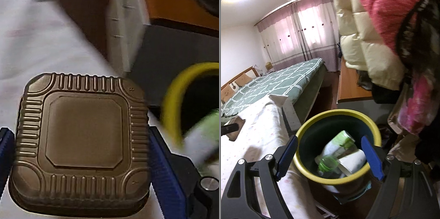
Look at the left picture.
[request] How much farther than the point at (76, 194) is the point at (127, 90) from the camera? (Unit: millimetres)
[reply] 26 millimetres.
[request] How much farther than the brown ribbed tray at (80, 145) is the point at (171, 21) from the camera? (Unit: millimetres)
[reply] 519 millimetres.
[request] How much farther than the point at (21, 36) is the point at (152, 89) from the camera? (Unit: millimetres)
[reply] 590 millimetres.
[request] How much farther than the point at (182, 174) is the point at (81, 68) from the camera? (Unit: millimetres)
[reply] 155 millimetres.
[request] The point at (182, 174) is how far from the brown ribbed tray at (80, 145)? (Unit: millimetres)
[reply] 39 millimetres.
